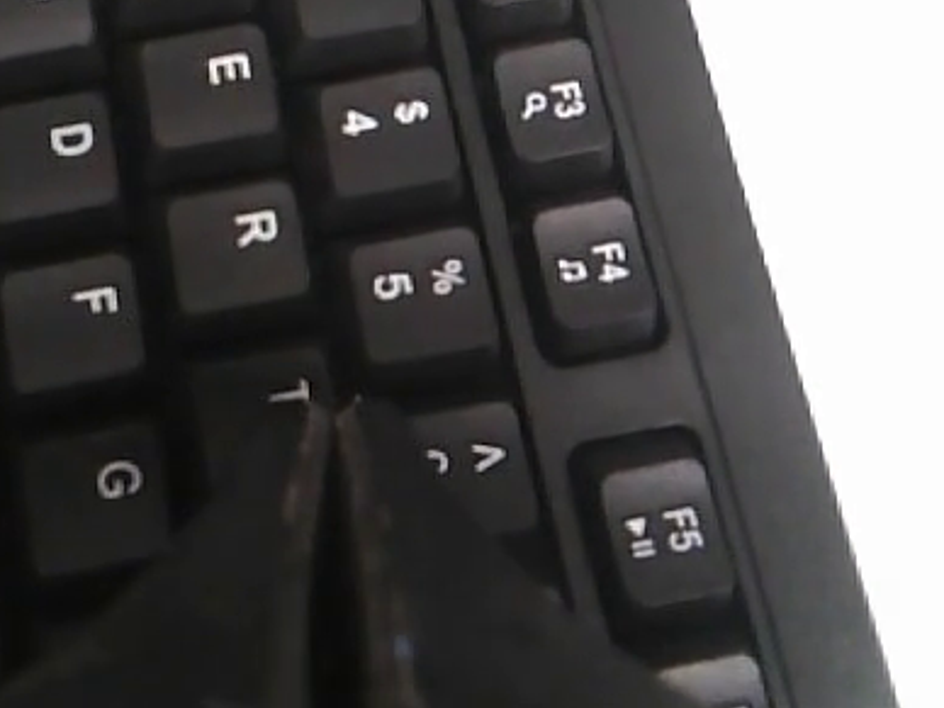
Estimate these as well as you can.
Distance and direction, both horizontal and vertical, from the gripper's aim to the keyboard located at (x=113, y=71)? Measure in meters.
Approximately 0.025 m left and 0.041 m up.
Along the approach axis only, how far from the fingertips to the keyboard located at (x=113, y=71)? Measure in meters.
Around 0.036 m to go.
